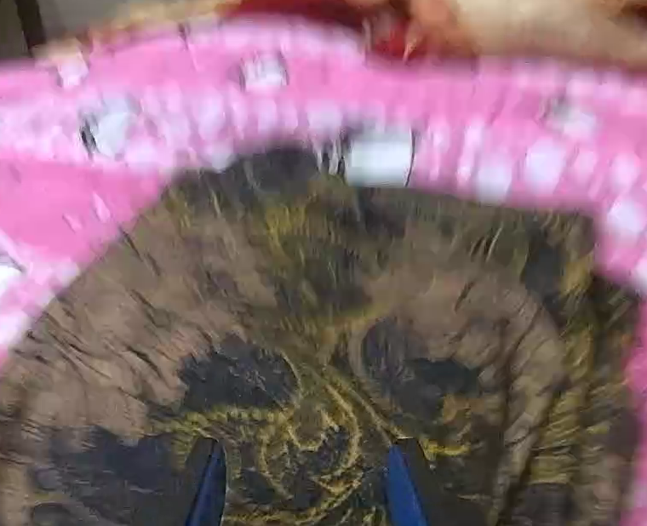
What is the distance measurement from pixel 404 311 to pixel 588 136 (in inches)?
5.98

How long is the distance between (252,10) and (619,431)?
398 millimetres

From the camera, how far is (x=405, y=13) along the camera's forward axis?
34.1cm

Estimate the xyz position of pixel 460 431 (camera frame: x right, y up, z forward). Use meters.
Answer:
(0.043, -0.051, 0.152)

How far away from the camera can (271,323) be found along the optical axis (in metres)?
0.190

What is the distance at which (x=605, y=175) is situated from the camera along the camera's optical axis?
0.740ft

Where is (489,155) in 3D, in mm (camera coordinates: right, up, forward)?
(82, 54, 248)

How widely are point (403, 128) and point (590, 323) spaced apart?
0.482ft

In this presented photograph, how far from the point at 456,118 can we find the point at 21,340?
24.5 cm

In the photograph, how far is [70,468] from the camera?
15.9cm

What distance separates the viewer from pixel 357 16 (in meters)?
0.369

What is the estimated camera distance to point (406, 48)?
33.2cm

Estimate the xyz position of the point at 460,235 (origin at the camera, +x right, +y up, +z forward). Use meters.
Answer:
(0.060, 0.013, 0.226)

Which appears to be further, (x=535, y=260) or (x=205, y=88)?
(x=205, y=88)

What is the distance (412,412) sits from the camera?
158 mm

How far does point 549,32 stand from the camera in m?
0.327

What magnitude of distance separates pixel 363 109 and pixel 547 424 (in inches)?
8.12

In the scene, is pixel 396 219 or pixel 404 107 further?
pixel 404 107

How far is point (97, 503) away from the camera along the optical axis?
0.149m

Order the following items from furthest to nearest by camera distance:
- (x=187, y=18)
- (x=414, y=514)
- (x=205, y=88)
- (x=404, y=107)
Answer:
(x=187, y=18), (x=205, y=88), (x=404, y=107), (x=414, y=514)

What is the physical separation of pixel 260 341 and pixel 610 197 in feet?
0.565

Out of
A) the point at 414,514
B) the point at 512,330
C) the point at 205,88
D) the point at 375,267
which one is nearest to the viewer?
the point at 414,514

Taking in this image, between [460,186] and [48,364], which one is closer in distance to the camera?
[48,364]
